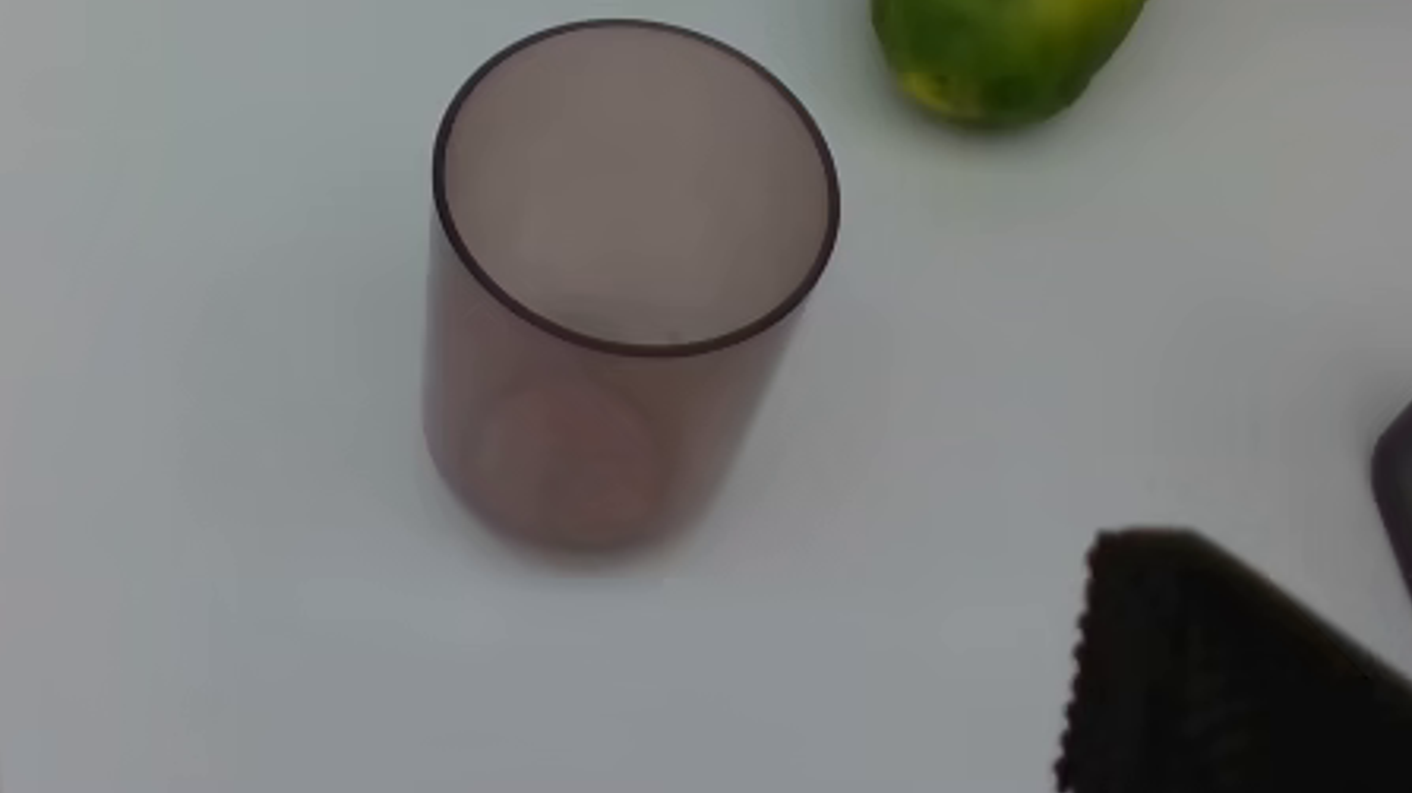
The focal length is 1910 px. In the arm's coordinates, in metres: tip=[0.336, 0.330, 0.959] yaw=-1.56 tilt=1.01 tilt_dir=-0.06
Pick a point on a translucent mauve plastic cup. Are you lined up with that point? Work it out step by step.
Translucent mauve plastic cup: at (627, 282)
Going straight down, the gripper lands: below the picture
Gap right in the picture ~ 0.053 m
Gap up in the picture ~ 0.147 m
Picture right, in the arm's axes = (cos(yaw), sin(yaw)) = (cos(-1.56), sin(-1.56)) = (0.011, -1.000)
Picture up, in the arm's axes = (-sin(yaw), cos(yaw)) = (1.000, 0.011)
Move = gap right * picture right + gap up * picture up = 0.053 * (0.011, -1.000) + 0.147 * (1.000, 0.011) = (0.148, -0.051) m
Target = tip + move = (0.336, 0.330) + (0.148, -0.051) = (0.484, 0.279) m
Length of the move = sqrt(0.148**2 + (-0.051)**2) = 0.157 m
Lined up (within 0.02 m)? 0.157 >= 0.02, so no
